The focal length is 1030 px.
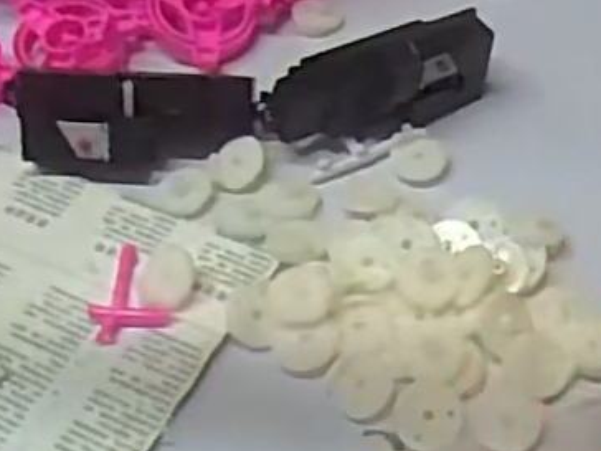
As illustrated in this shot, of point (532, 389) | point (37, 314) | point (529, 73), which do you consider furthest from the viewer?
point (529, 73)

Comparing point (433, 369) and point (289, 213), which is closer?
point (433, 369)

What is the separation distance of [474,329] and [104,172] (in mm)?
164

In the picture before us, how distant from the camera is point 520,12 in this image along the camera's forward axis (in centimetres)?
48.2

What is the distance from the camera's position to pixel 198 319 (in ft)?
1.235

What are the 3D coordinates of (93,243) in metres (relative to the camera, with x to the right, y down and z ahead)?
(-0.079, 0.007, 0.406)

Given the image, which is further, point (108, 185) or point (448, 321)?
point (108, 185)

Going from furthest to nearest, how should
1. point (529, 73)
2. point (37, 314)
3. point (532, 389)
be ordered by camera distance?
point (529, 73), point (37, 314), point (532, 389)

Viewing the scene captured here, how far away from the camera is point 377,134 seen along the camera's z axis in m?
0.426

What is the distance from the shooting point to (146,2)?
475 millimetres

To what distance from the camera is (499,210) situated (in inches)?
15.60

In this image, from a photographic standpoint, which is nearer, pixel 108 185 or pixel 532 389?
pixel 532 389

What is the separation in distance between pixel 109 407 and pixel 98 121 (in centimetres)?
12.1

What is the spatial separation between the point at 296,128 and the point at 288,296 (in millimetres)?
77

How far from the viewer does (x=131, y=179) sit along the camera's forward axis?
1.401 feet

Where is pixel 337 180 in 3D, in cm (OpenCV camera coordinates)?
(1.5, -1.8, 41.8)

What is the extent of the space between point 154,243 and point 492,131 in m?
0.147

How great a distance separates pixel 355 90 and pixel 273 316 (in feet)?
0.329

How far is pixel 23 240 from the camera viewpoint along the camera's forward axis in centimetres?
41.2

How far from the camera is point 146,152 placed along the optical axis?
1.400ft

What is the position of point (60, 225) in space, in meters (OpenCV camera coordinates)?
(-0.094, 0.000, 0.415)

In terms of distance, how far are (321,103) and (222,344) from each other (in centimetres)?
10.6

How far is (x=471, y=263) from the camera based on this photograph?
0.375 metres
